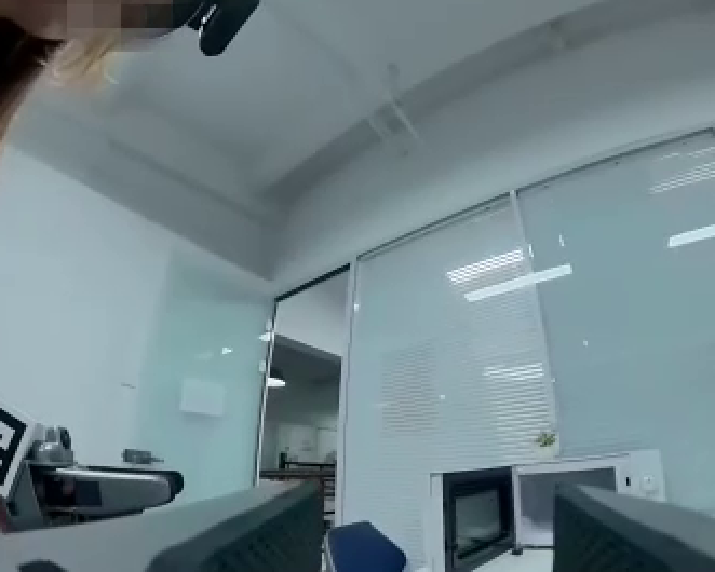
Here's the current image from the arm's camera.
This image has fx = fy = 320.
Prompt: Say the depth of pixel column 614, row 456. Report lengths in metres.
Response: Depth: 0.600 m.

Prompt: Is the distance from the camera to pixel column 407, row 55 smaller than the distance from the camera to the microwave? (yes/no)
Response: no

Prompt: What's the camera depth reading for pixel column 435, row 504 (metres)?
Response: The camera is 0.562 m from pixel column 435, row 504.

